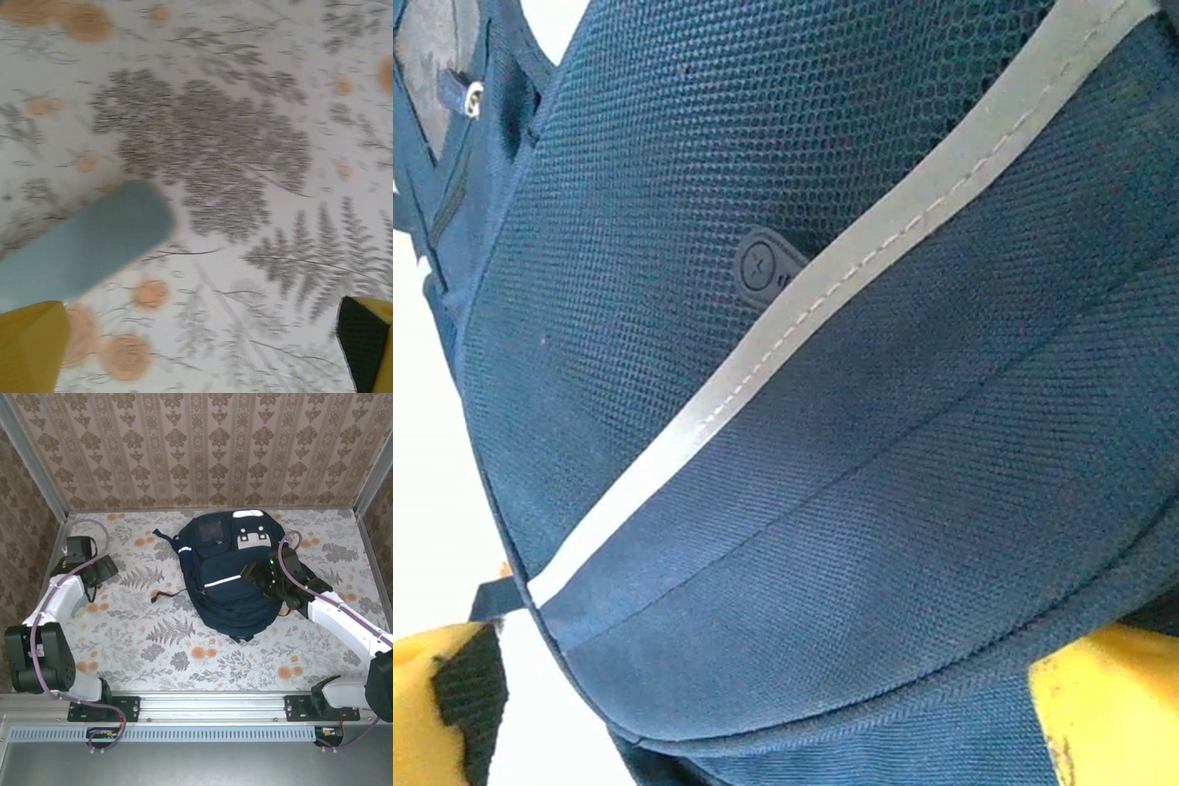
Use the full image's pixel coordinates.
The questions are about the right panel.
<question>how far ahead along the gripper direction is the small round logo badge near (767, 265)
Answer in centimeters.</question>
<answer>about 5.4 centimeters</answer>
